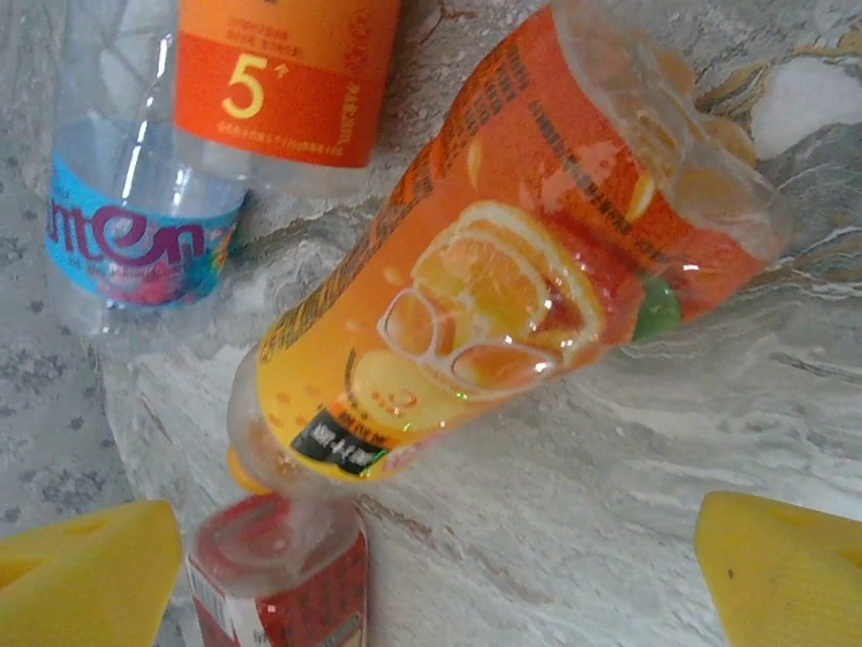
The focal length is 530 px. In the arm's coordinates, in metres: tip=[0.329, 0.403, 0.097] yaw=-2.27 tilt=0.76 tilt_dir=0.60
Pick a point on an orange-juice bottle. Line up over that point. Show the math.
Orange-juice bottle: pixel (579, 212)
Where the gripper would land: (619, 395)
Error right in the picture ≈ 0.017 m (measured in the arm's xy plane; from this camera angle, the point appears left of the landing spot)
Error up in the picture ≈ 0.054 m
Picture right, in the arm's axes = (cos(yaw), sin(yaw)) = (cos(-2.27), sin(-2.27)) = (-0.644, -0.765)
Picture up, in the arm's axes = (-sin(yaw), cos(yaw)) = (0.765, -0.644)
Move = error right * picture right + error up * picture up = 0.017 * (-0.644, -0.765) + 0.054 * (0.765, -0.644) = (0.030, -0.048) m
New position = tip + move = (0.329, 0.403) + (0.030, -0.048) = (0.359, 0.355) m
Length of the move = sqrt(0.030^2 + (-0.048)^2) = 0.057 m
Lined up to begin with (within 0.02 m)? 0.057 >= 0.02, so no
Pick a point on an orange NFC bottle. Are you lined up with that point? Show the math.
Orange NFC bottle: pixel (283, 80)
Where the gripper would land: (619, 395)
Error right in the picture ≈ -0.068 m
Error up in the picture ≈ 0.084 m
Picture right, in the arm's axes = (cos(yaw), sin(yaw)) = (cos(-2.27), sin(-2.27)) = (-0.644, -0.765)
Picture up, in the arm's axes = (-sin(yaw), cos(yaw)) = (0.765, -0.644)
Move = error right * picture right + error up * picture up = -0.068 * (-0.644, -0.765) + 0.084 * (0.765, -0.644) = (0.108, -0.002) m
New position = tip + move = (0.329, 0.403) + (0.108, -0.002) = (0.437, 0.401) m
Length of the move = sqrt(0.108^2 + (-0.002)^2) = 0.108 m
Lined up (within 0.02 m)? 0.108 >= 0.02, so no
